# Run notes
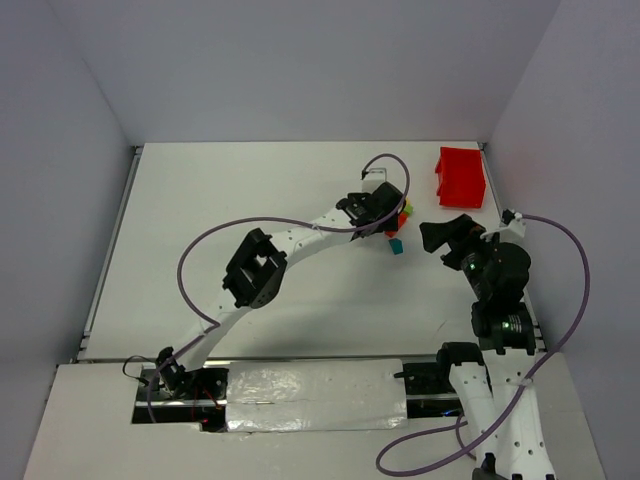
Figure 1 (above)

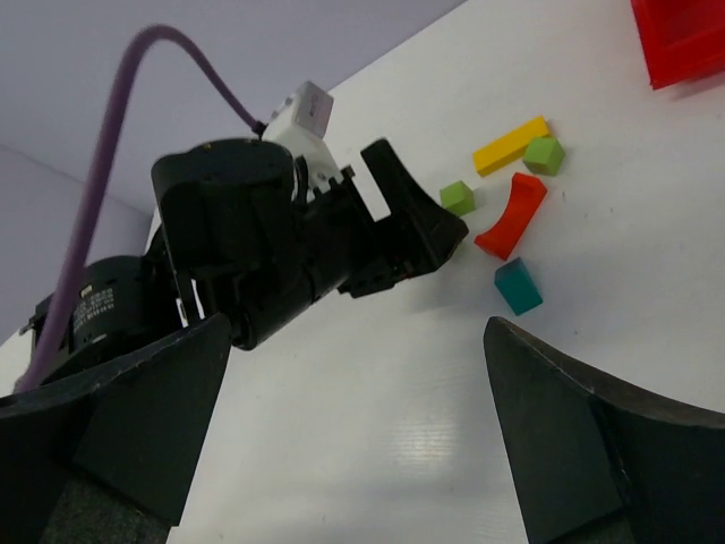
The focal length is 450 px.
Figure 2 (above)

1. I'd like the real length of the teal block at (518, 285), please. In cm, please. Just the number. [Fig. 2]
4.3
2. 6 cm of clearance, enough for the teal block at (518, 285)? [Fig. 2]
yep
